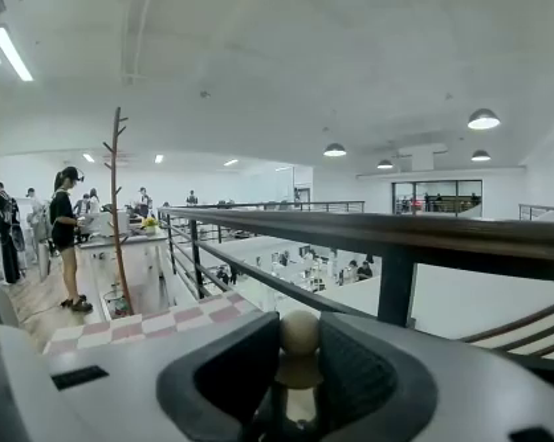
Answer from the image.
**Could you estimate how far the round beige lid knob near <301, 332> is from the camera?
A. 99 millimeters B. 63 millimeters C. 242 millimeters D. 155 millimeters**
A

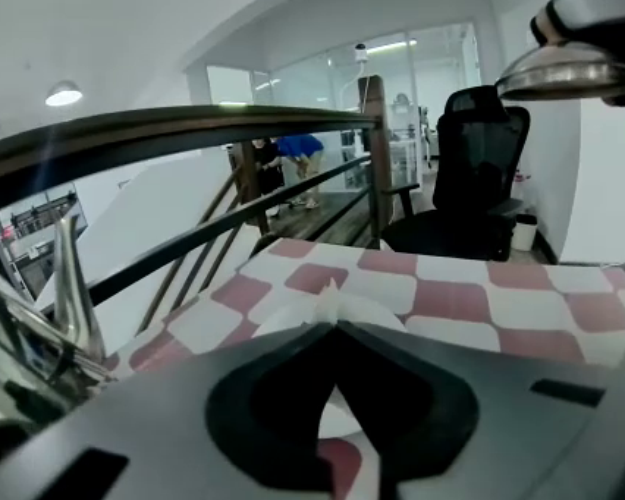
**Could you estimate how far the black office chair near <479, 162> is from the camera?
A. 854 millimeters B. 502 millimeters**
A

